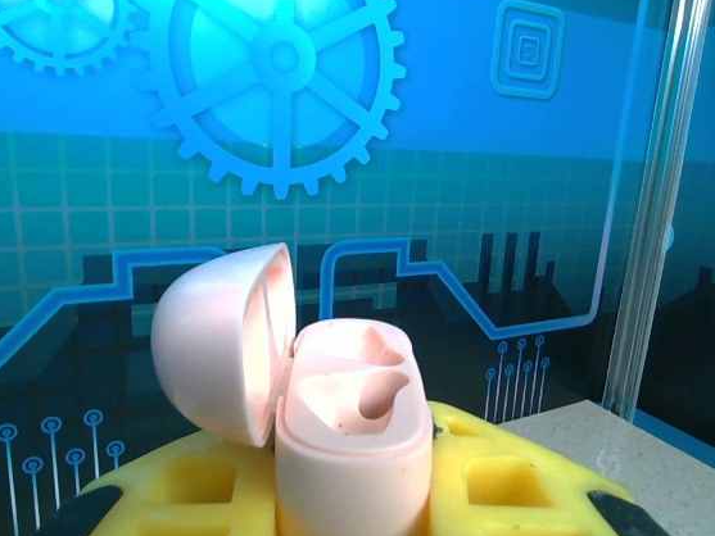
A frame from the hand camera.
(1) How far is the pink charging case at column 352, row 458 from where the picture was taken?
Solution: 2.5 inches
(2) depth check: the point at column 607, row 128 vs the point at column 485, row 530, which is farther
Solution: the point at column 607, row 128
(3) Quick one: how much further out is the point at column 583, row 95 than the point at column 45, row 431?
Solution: 8.5 inches
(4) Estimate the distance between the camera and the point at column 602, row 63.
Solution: 27.4 inches
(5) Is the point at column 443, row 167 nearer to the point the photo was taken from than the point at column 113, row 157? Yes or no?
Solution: no
